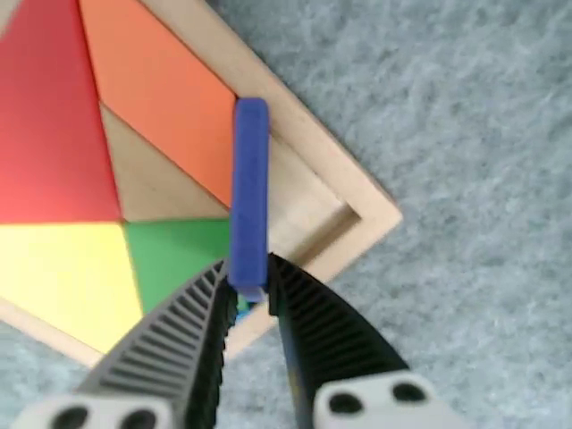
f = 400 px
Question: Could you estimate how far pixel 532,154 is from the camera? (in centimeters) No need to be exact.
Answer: 13cm

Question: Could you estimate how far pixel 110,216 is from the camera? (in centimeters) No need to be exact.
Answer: 12cm

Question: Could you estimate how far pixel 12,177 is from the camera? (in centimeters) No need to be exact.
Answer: 11cm

